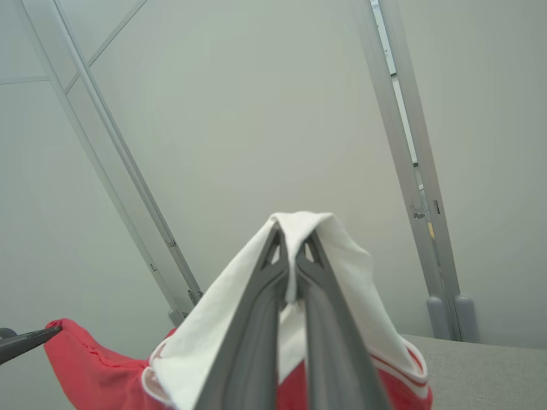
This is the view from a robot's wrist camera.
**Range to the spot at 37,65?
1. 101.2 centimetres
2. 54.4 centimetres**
1. 101.2 centimetres

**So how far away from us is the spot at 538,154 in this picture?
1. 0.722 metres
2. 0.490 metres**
2. 0.490 metres

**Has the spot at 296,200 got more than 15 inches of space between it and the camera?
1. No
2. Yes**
2. Yes

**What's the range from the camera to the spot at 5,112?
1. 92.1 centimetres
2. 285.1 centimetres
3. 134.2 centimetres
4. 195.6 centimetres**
1. 92.1 centimetres

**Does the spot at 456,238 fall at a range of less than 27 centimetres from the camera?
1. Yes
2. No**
2. No

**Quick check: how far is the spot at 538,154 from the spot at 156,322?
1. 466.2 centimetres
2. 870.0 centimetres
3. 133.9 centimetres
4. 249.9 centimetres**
3. 133.9 centimetres

